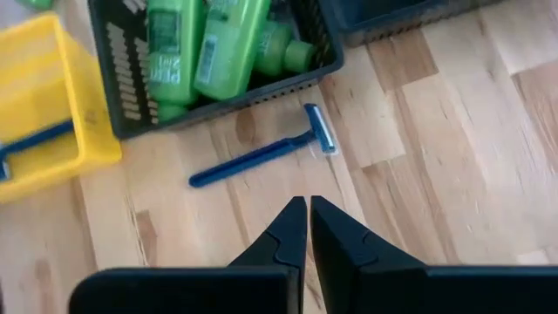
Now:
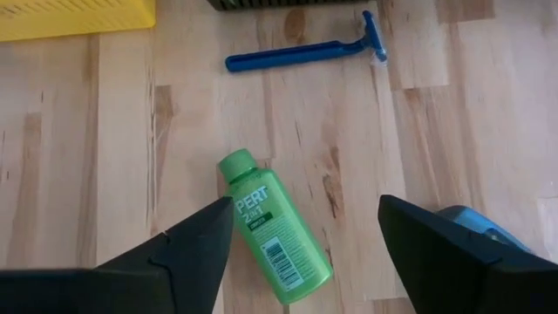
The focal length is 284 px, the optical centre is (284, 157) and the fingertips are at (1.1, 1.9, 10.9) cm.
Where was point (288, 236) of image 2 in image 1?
out of view
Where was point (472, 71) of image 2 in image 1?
[426, 134]
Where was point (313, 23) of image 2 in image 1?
[262, 121]
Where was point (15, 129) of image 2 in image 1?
[29, 277]
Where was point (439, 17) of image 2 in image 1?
[383, 85]
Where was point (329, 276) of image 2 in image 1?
out of view
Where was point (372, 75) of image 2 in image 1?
[328, 160]
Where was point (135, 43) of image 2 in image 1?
[110, 175]
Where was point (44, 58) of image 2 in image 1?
[40, 207]
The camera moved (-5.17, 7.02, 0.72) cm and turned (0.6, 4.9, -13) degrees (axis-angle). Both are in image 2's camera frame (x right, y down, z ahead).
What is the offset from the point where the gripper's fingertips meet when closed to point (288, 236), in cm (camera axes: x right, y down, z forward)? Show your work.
Same point in image 1: out of view, so can't triangulate
Depth ≈ 17.0 cm
Right of the camera = (x - centre x) * depth / focal length = (288 - 284) * 17.0 / 284 = 0.2 cm
Down from the camera = (y - centre y) * depth / focal length = (236 - 157) * 17.0 / 284 = 4.7 cm
From the fingertips = (right, down, depth) - fingertips = (0.2, 4.7, 17.0) - (1.1, 1.9, 10.9) = (-0.9, 2.8, 6.1) cm
Between the fingers? no
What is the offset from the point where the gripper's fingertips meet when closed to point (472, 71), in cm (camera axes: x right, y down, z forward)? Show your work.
Same point in image 1: (426, 134)
Lens distortion: small
Without the rotation = (426, 134) rotated by (-0.6, -4.9, 13) degrees = (398, 166)
Shift in y = 166 - 71 = 95 px
Pixels from centre = 166 - 157 = 9 px
Depth = (focal length * move down - pixels from centre * move ahead) / shift = (284 * 7.02 - 9 * 0.72) / 95 = (1993.68 - 6.48) / 95 = 1987.2 / 95 = 20.9 cm
Right of the camera ≈ 14.0 cm
Down from the camera ≈ -6.4 cm
From the fingertips = (right, down, depth) - fingertips = (14.0, -6.4, 20.9) - (1.1, 1.9, 10.9) = (12.9, -8.3, 10.0) cm
Between the fingers? no
